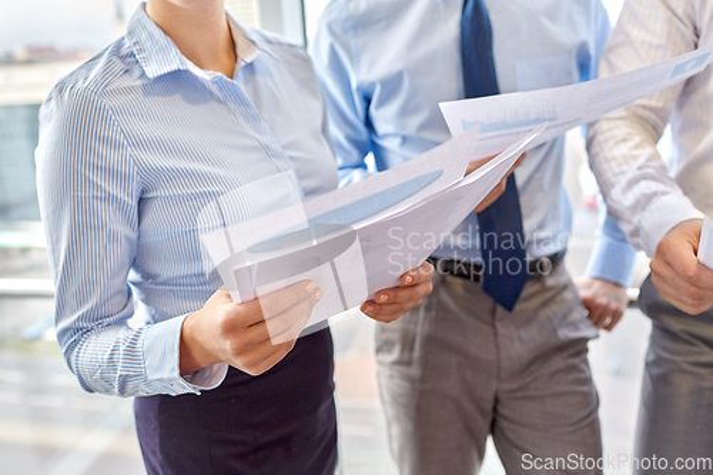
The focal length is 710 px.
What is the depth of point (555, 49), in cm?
98.0
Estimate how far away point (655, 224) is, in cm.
84.9
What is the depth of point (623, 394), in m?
1.40
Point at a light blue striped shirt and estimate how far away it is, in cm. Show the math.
Pixel: (160, 189)
Edges: (77, 377), (240, 26)
Size in the image = √((240 − 77)² + (377 − 26)²) = 387 px
Actual size ≈ 41.0 cm
Depth = focal length × actual size ÷ size in the image = 710 × 41.0 ÷ 387 = 75.2 cm
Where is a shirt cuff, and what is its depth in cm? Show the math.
Pixel: (170, 361)
Edges: (146, 331), (207, 390)
Size in the image = √((207 − 146)² + (390 − 331)²) = 85 px
Actual size ≈ 8.4 cm
Depth = focal length × actual size ÷ size in the image = 710 × 8.4 ÷ 85 = 70.2 cm
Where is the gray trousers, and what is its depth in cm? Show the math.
Pixel: (491, 380)
Edges: (382, 388), (588, 371)
Size in the image = √((588 − 382)² + (388 − 371)²) = 207 px
Actual size ≈ 29.4 cm
Depth = focal length × actual size ÷ size in the image = 710 × 29.4 ÷ 207 = 100.8 cm
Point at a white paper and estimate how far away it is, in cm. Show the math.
Pixel: (368, 236)
Edges: (228, 287), (545, 127)
Size in the image = √((545 − 228)² + (287 − 127)²) = 355 px
Actual size ≈ 31.7 cm
Depth = focal length × actual size ÷ size in the image = 710 × 31.7 ÷ 355 = 63.4 cm
